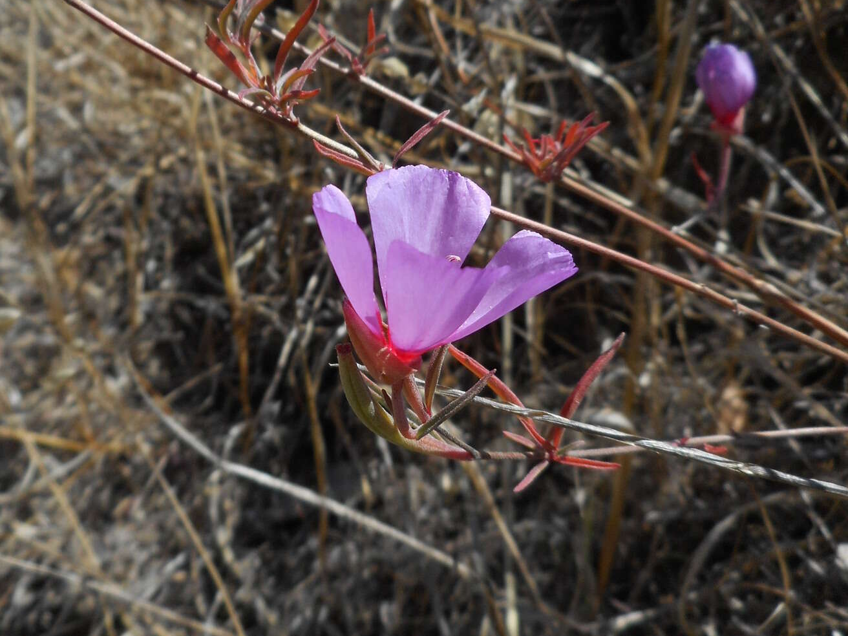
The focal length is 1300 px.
1. Roughly how far is the purple flower petal at (x=348, y=252) from the pink flower at (x=427, y=264) in the actual scene, in millimeters?
11
2. What depth would a depth sensor at the camera report for the pink flower at (x=427, y=264), in millimeters?
174
3. How far does the purple flower petal at (x=348, y=252) lie from the point of view of this shot, in millimeters?
176
4. distance from camera to the surface at (x=527, y=263), in millimeters?
180
5. What's the distance to the surface at (x=463, y=209) from the camera position, in millimeters?
189
6. how far is the surface at (x=463, y=209) from the surface at (x=527, y=263) in real life
Measure in millimeters.
15
